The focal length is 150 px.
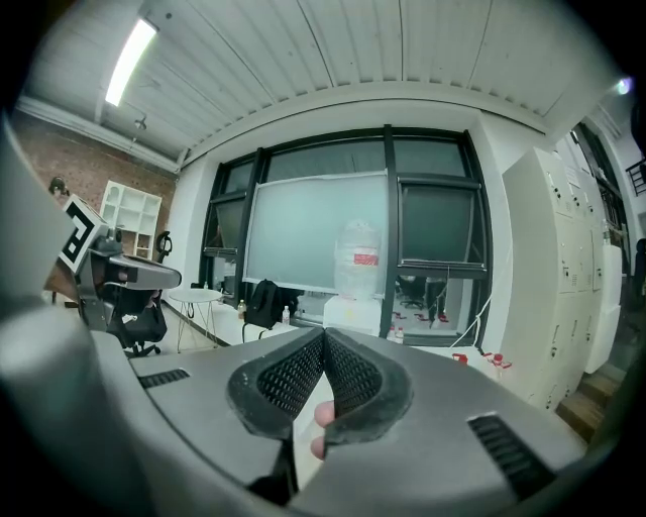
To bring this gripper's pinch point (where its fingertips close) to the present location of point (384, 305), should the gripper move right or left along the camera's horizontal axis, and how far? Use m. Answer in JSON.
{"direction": "right", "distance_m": 0.519}

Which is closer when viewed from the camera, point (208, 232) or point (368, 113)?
point (368, 113)

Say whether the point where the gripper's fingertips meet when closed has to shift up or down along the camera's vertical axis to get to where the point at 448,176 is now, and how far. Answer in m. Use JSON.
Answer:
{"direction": "up", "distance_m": 0.763}

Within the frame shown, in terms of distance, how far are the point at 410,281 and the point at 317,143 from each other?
1.923m

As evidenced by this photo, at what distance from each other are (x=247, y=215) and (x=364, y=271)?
1666 mm

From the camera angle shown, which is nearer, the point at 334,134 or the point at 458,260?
the point at 458,260

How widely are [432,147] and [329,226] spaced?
147.4 centimetres

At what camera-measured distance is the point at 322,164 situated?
5.471ft

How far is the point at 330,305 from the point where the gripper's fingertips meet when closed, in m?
0.723

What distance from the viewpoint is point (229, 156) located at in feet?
6.556

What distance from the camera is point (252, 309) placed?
4.688 ft

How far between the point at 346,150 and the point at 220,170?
2158mm

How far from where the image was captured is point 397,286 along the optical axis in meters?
1.333

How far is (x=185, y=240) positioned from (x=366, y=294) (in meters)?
2.535

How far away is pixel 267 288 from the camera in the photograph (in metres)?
1.497

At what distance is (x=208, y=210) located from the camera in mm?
2080

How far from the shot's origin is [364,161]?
150.8 centimetres

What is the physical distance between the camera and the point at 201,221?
78.24 inches

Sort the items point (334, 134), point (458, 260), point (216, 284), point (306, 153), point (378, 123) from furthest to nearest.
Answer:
point (216, 284), point (306, 153), point (334, 134), point (378, 123), point (458, 260)

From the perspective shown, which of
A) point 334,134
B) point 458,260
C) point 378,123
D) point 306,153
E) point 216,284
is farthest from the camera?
point 216,284

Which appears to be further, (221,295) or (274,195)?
(274,195)

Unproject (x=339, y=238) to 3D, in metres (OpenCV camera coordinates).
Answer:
(0.089, -0.079, 0.881)

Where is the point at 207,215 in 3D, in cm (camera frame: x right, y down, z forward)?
(-187.9, -59.2, 206.9)

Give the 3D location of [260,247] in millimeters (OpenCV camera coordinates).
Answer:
(-764, -54, 1760)

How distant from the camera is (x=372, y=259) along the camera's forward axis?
31.88 inches

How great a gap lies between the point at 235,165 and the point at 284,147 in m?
1.021

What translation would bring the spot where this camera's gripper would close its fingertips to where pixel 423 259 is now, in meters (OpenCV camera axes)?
(0.891, 0.006, 1.116)
